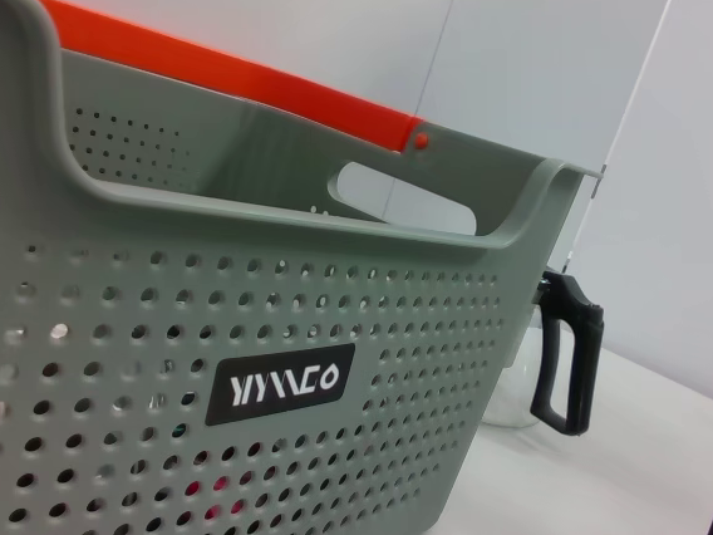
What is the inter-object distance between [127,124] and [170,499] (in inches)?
11.01

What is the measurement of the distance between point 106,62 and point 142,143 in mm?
51

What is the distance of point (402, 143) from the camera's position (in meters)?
0.447

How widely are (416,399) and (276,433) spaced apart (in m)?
0.077

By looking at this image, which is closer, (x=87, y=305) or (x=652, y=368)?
(x=87, y=305)

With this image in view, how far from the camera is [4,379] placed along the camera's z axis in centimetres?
17.7

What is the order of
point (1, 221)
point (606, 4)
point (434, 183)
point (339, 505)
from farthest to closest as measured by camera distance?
point (606, 4), point (434, 183), point (339, 505), point (1, 221)

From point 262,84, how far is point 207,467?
31.7cm

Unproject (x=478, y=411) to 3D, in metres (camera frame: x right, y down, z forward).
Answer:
(0.057, 0.067, 0.358)

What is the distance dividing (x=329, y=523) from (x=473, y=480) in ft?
0.643

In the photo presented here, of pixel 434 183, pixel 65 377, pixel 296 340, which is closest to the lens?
pixel 65 377

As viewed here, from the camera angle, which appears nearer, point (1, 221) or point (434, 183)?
point (1, 221)

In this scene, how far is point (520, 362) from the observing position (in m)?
0.587

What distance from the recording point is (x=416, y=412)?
12.21 inches

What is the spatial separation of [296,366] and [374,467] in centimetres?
7.9

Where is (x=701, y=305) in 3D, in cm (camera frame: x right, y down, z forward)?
(38.9, 4.3, 87.4)

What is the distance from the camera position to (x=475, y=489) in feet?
1.493

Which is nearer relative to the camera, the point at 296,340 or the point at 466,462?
the point at 296,340

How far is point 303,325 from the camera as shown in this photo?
0.780ft

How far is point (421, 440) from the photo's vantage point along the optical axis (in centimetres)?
32.3

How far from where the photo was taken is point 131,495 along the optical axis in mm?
218

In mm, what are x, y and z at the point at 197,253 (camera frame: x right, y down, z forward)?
(-41, -4, 200)

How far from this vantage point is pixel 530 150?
79.3 cm
